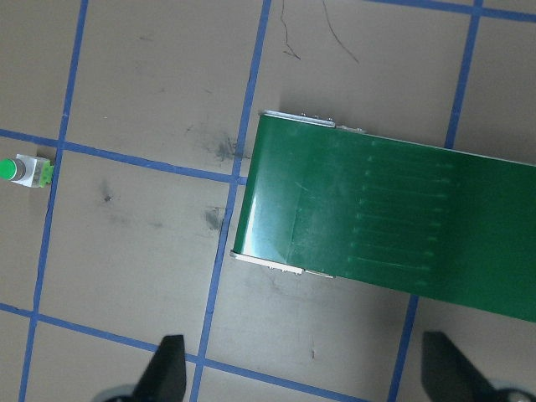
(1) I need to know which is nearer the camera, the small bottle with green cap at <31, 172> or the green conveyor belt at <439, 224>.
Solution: green conveyor belt
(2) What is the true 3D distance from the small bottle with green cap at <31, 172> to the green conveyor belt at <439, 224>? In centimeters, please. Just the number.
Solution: 47.9
